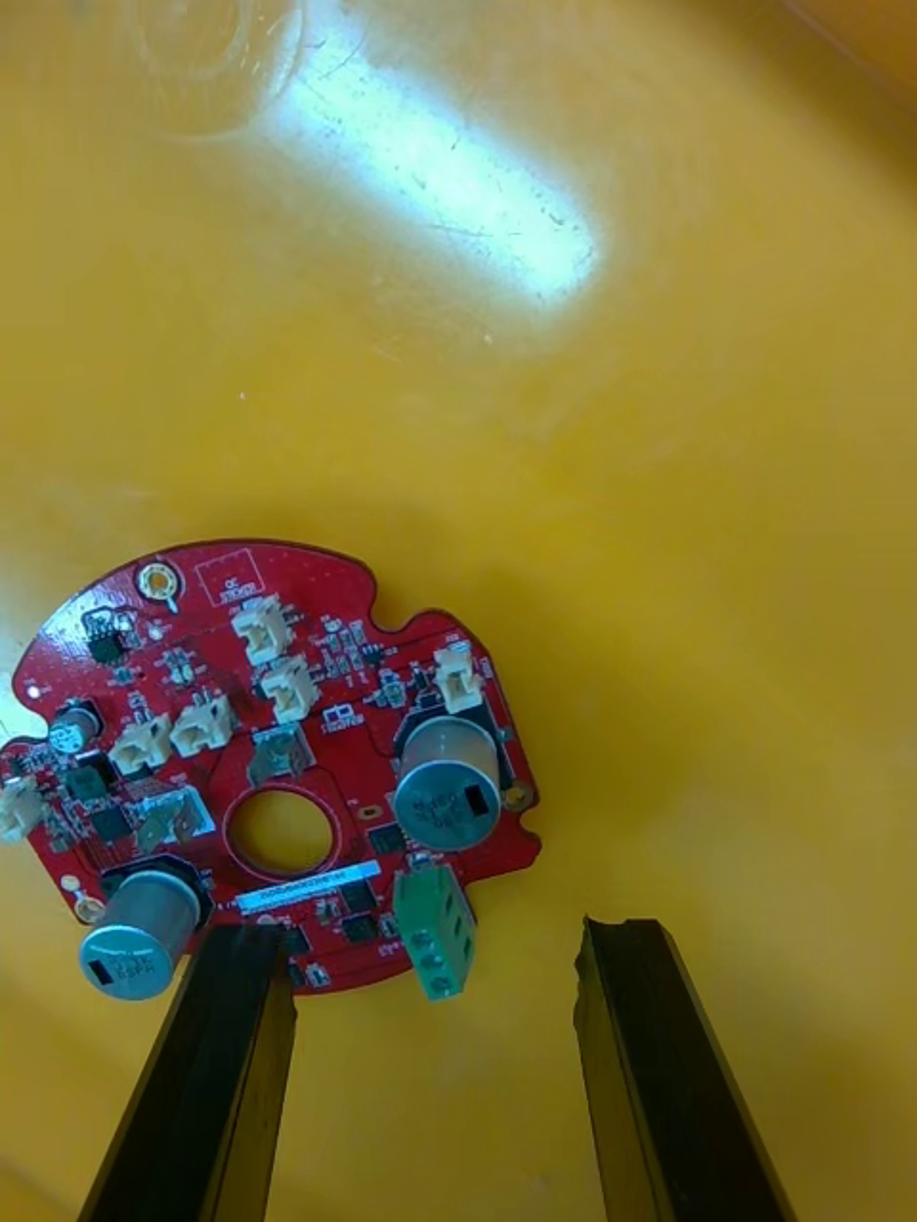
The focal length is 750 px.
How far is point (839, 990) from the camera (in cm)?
13.8
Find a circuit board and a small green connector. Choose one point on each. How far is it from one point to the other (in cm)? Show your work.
Circuit board: pixel (161, 701), depth ~ 12.5 cm
Small green connector: pixel (438, 927), depth ~ 12.2 cm
Offset across the image ~ 5.9 cm
Depth offset = 12.5 - 12.2 = 0.3 cm
Total distance = sqrt(offset across the image**2 + depth offset**2) = sqrt(5.9**2 + 0.3**2) = 5.9 cm
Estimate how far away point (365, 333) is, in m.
0.124
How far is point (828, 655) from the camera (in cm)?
12.7
